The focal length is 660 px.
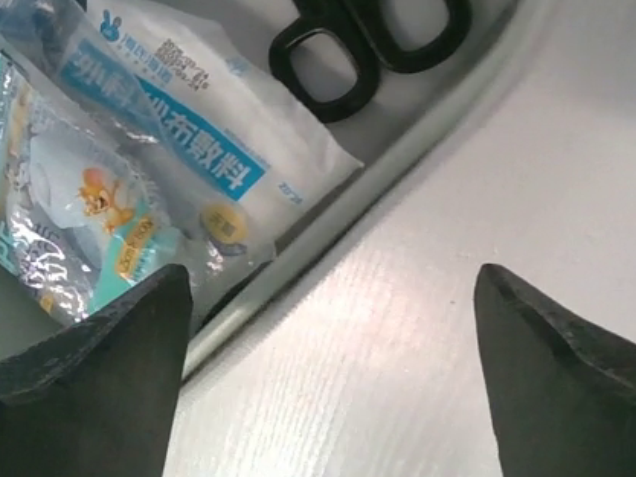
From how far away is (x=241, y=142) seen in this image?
0.20m

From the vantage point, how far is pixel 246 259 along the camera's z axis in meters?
0.20

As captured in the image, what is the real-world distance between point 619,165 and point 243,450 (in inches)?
7.16

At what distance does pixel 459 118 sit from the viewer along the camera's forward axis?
19.3cm

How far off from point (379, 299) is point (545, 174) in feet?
0.23

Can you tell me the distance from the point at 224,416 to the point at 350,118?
137mm

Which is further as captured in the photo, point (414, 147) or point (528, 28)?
point (414, 147)

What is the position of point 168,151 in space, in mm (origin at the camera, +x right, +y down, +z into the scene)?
(-44, -26, 194)

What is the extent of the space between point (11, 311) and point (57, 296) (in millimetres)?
24

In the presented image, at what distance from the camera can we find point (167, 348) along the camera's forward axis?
0.420 feet

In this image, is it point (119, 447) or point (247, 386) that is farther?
point (247, 386)

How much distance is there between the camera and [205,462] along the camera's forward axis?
11.13 inches

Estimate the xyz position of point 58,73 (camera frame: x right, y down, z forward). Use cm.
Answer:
(-7.8, -5.0, 19.6)

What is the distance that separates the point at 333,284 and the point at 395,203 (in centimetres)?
3.9

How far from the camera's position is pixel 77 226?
7.51 inches

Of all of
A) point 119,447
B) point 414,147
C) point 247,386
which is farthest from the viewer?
point 247,386

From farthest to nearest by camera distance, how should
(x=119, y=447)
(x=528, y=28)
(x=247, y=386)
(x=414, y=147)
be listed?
(x=247, y=386) > (x=414, y=147) > (x=528, y=28) > (x=119, y=447)

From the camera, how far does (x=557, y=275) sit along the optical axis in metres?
0.20

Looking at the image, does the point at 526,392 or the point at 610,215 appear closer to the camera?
the point at 526,392

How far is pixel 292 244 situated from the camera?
0.667 ft

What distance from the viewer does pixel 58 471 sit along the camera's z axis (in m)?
0.08

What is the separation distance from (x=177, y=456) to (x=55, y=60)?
174 mm

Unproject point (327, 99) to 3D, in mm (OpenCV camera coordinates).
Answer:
(3, -43, 203)
